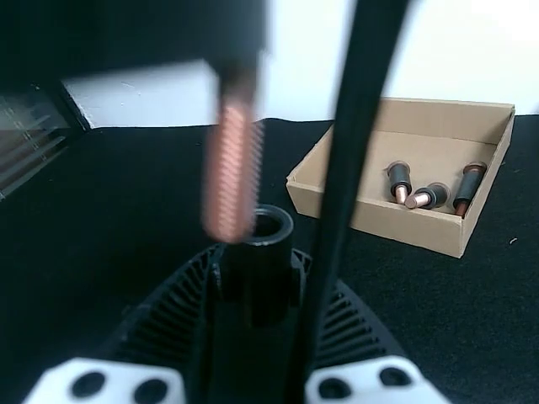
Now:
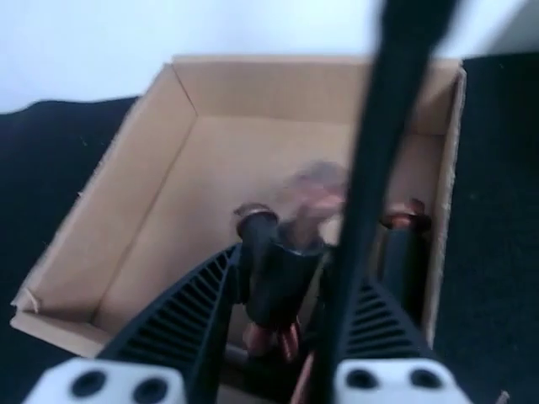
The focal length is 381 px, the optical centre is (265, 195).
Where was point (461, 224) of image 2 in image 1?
[504, 181]
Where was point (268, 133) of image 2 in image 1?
[398, 136]
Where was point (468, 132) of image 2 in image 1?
[517, 144]
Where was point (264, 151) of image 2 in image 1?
[395, 144]
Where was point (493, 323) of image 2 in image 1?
[511, 218]
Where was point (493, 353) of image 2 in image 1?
[507, 229]
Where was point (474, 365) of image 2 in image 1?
[497, 232]
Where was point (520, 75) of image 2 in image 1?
out of view
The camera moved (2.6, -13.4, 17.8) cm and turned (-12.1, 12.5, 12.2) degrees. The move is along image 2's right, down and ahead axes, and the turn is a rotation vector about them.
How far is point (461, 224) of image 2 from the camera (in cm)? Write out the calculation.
In image 1: (504, 181)
Lens distortion: small
With the camera's turn undone = (504, 181) rotated by (12.1, -12.5, -12.2) degrees = (392, 65)
Disparity in y = 65 - 224 = -159 px
Pixels from centre = 65 - 195 = -130 px
Depth = (focal length × move down - pixels from centre × move ahead) / disparity = (381 × (-13.4) - (-130) × 17.8) / (-159) = (-5105.4 - (-2314)) / (-159) = -2791.4 / (-159) = 17.6 cm
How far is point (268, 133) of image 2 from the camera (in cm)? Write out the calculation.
In image 1: (398, 136)
Lens distortion: small
With the camera's turn undone = (398, 136) rotated by (12.1, -12.5, -12.2) degrees = (292, 36)
Disparity in y = 36 - 133 = -97 px
Pixels from centre = 36 - 195 = -159 px
Depth = (focal length × move down - pixels from centre × move ahead) / disparity = (381 × (-13.4) - (-159) × 17.8) / (-97) = (-5105.4 - (-2830.2)) / (-97) = -2275.2 / (-97) = 23.5 cm
